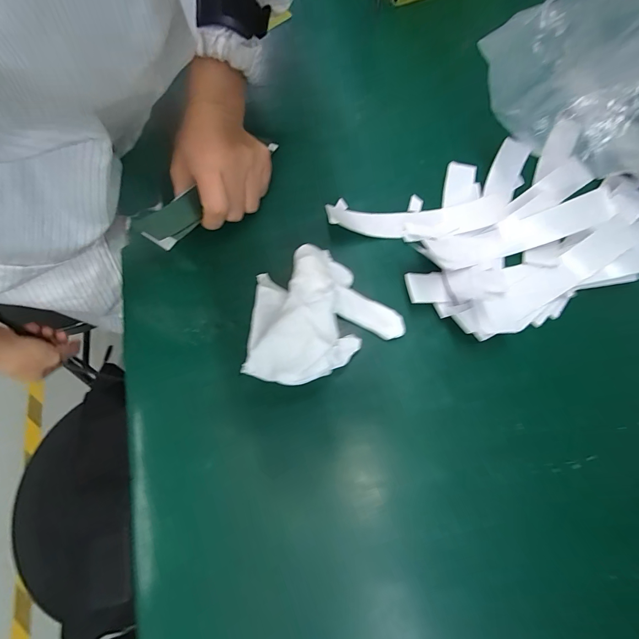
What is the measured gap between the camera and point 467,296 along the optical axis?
258 millimetres

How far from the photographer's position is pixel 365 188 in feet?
1.024

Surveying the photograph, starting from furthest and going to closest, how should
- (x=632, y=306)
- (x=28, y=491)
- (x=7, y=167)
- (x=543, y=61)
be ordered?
(x=28, y=491) > (x=543, y=61) > (x=632, y=306) > (x=7, y=167)

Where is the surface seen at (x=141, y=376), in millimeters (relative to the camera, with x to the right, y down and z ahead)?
(-129, 41, 247)

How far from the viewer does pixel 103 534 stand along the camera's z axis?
0.412m

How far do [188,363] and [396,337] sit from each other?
0.515 ft

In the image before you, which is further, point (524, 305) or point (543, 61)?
point (543, 61)

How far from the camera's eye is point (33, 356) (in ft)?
1.199

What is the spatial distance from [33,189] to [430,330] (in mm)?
299

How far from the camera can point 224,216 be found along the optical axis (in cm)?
26.7

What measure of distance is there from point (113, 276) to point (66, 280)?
0.133ft

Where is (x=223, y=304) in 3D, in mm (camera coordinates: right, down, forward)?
(-75, -12, 269)

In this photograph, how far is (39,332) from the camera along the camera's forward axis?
0.407 m

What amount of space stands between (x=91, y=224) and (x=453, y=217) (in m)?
0.297

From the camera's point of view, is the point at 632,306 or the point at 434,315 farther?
the point at 632,306

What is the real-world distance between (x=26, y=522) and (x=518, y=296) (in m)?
0.632

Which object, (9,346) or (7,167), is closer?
(7,167)

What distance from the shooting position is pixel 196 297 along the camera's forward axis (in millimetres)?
272

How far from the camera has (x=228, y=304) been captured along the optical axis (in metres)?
0.268

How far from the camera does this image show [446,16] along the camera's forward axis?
1.422 feet

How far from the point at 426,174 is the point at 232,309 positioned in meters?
0.209

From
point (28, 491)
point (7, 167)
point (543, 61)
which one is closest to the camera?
point (7, 167)

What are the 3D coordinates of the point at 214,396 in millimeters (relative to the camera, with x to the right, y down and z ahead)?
(-78, 57, 251)
